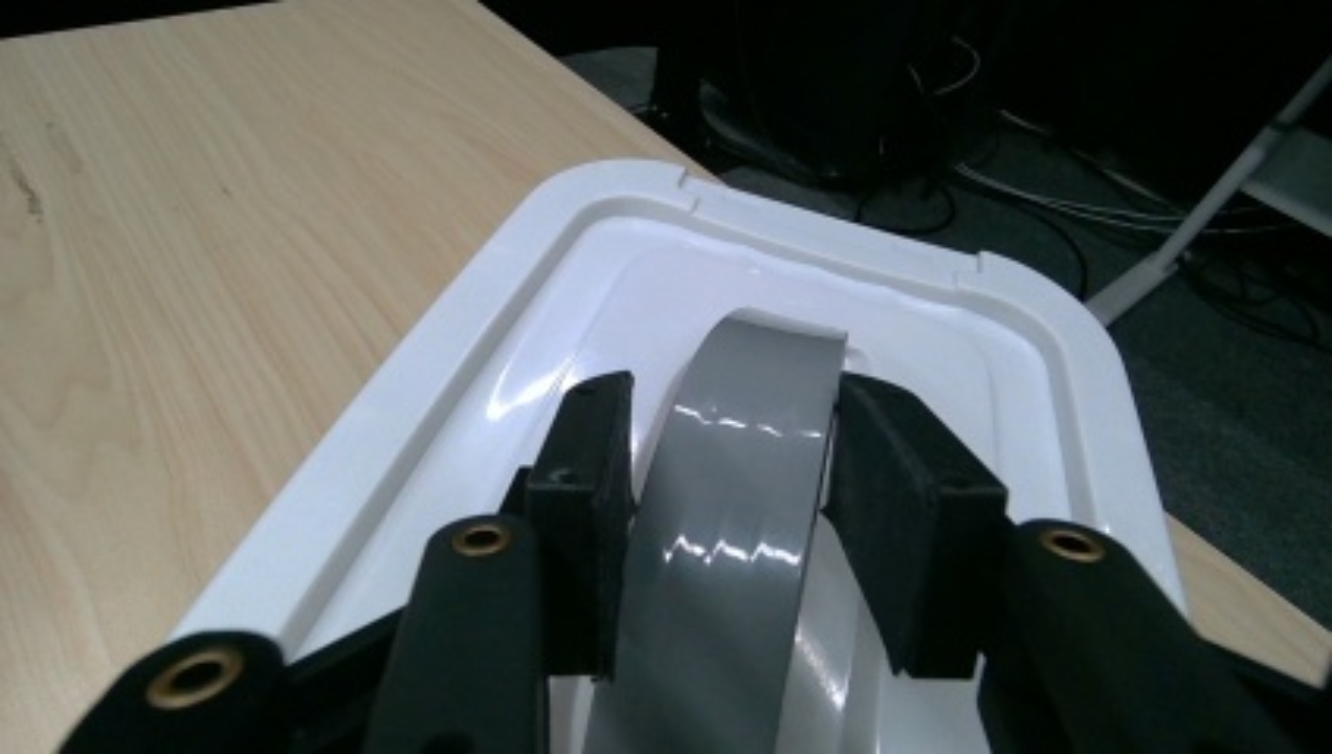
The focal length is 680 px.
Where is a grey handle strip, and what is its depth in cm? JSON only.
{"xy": [717, 541], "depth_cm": 8.8}
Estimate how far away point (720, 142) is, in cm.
170.2
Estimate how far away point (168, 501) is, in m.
0.258
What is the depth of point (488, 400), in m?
0.157
